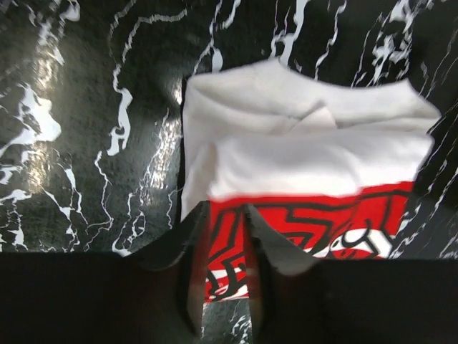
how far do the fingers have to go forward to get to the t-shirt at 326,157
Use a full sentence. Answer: The forward offset of the t-shirt at 326,157 from the gripper's fingertips along the gripper's axis is 8.4 centimeters.
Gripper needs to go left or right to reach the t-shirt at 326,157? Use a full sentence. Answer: In this image, the t-shirt at 326,157 sits on the gripper's right.
